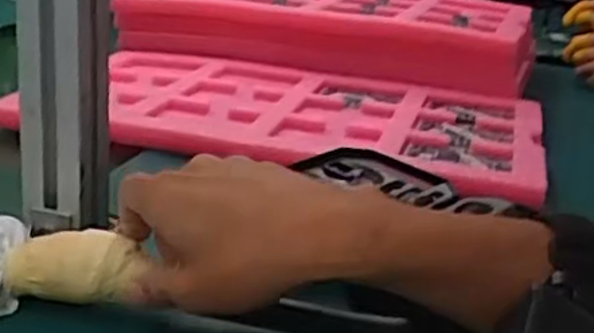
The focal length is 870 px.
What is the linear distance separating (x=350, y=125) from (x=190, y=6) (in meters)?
0.337

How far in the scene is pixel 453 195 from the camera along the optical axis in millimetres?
632

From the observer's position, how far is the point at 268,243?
0.368 metres

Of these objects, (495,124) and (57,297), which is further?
(495,124)

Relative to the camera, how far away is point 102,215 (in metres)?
0.540

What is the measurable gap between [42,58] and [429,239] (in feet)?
0.802

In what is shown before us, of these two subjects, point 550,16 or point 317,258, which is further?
point 550,16

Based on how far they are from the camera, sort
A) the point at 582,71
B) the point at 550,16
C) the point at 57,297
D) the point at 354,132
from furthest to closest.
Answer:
the point at 550,16 > the point at 582,71 > the point at 354,132 > the point at 57,297

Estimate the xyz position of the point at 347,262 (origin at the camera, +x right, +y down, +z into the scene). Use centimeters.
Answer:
(2.1, 4.0, 36.5)

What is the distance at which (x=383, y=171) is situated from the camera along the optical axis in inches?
26.33

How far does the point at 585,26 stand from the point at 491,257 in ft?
4.112

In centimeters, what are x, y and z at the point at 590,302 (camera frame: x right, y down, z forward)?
(11.8, 5.5, 35.3)

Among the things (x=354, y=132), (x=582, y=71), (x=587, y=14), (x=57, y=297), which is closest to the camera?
(x=57, y=297)

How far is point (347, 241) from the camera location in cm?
36.6

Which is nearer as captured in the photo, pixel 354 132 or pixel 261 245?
pixel 261 245

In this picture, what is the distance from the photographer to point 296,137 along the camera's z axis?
770 mm

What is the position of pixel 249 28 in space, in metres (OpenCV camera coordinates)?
(-0.056, -0.162, 1.015)

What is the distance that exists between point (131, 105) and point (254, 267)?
465 millimetres

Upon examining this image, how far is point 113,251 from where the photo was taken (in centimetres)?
45.1

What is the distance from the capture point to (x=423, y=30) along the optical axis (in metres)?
0.973

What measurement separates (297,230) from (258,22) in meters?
0.670

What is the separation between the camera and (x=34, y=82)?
1.608ft

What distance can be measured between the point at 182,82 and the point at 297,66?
0.145m
